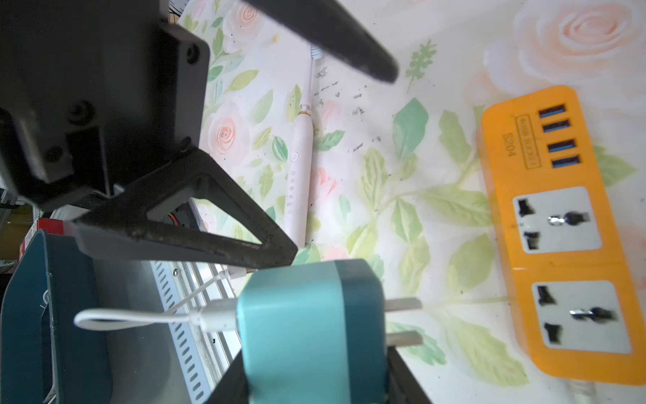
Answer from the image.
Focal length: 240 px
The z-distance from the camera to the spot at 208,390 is 28.2 cm.
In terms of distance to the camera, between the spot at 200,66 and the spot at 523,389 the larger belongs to the spot at 523,389.
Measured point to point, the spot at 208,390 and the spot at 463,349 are 28.9 cm apart.
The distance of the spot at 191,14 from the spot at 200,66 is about 46.7 cm.
